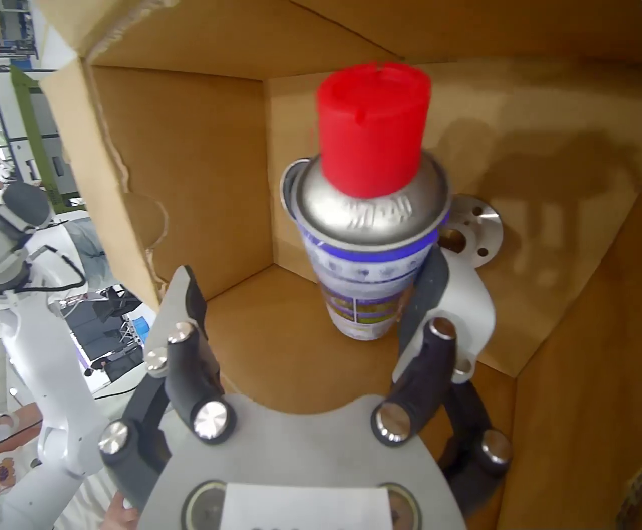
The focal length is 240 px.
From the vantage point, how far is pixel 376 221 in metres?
0.084

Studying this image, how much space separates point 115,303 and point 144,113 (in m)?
3.433

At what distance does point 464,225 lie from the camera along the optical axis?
0.528 ft

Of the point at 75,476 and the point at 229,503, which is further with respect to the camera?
the point at 75,476

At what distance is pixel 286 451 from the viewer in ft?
0.172

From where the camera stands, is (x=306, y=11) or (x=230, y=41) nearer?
(x=306, y=11)

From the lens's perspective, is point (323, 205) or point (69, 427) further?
point (69, 427)

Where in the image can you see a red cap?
(373,128)

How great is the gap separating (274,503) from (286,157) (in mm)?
261

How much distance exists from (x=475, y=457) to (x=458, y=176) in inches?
6.38

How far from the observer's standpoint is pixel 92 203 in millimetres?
230

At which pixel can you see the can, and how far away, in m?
[369, 280], 0.102 m

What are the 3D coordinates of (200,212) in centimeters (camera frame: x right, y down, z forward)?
(-10.6, -4.4, 22.8)

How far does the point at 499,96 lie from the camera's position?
5.13 inches

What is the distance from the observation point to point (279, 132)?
0.802 feet

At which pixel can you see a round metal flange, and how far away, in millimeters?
[474,227], 159 millimeters

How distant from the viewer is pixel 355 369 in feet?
0.654

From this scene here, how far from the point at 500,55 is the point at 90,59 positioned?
0.795 feet

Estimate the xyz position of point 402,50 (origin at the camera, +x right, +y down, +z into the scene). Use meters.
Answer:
(0.054, -0.122, 0.132)

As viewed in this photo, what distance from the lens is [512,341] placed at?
0.178 meters
